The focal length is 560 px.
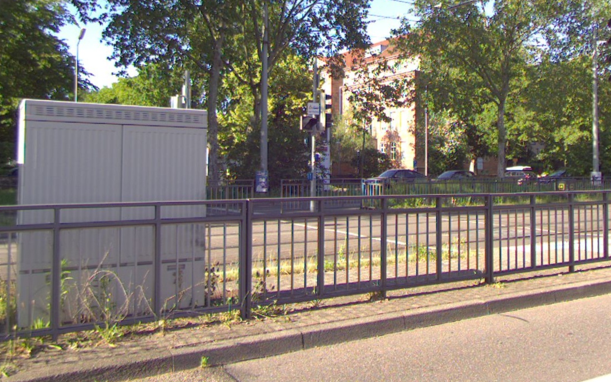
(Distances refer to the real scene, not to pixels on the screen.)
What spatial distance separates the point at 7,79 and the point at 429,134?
3845cm

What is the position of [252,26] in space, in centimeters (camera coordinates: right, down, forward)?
(-270, -811, 2846)

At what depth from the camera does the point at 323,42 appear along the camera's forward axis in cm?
2700

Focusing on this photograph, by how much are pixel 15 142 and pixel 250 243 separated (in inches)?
219

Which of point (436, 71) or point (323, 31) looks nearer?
point (323, 31)

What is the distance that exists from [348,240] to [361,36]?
19.0 m

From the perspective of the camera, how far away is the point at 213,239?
9634mm

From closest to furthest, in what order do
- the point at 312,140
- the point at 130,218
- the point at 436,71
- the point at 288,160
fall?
the point at 130,218
the point at 288,160
the point at 312,140
the point at 436,71

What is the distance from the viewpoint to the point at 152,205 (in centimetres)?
455

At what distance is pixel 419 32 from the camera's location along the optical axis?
34301 millimetres

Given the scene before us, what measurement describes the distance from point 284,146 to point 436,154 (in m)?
33.0

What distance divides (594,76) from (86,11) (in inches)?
1387

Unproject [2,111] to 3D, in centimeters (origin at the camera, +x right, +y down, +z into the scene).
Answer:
(-2120, -535, 3962)

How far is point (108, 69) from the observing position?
882 inches

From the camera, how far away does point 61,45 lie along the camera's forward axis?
4108 centimetres

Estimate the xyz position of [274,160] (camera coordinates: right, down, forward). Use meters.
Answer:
(-1.40, -1.37, 25.60)

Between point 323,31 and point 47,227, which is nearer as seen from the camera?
point 47,227

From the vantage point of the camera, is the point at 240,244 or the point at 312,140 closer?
the point at 240,244

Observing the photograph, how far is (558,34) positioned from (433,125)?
20038mm

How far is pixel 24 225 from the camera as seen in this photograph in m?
3.82

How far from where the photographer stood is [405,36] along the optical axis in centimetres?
3654

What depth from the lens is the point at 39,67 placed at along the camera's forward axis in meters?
37.8

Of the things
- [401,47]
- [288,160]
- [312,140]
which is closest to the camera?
[288,160]
